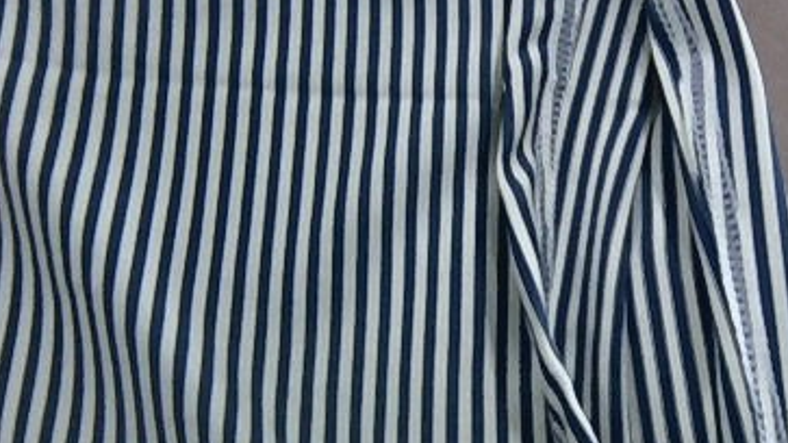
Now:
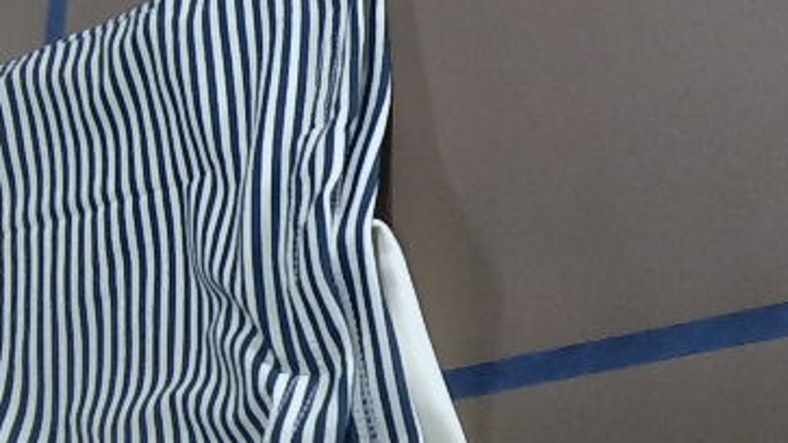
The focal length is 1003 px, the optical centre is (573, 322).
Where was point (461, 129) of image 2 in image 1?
out of view
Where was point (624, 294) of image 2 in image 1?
out of view
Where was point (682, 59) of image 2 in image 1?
out of view
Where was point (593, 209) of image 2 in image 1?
out of view
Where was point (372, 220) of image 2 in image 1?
out of view
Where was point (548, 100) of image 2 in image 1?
out of view
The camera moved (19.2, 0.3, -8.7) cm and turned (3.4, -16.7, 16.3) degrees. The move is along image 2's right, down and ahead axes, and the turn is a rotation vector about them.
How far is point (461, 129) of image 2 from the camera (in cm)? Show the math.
In image 1: out of view, so can't triangulate
Estimated depth ≈ 33.4 cm
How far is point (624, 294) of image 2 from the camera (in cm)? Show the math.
In image 1: out of view, so can't triangulate
Estimated depth ≈ 29.5 cm
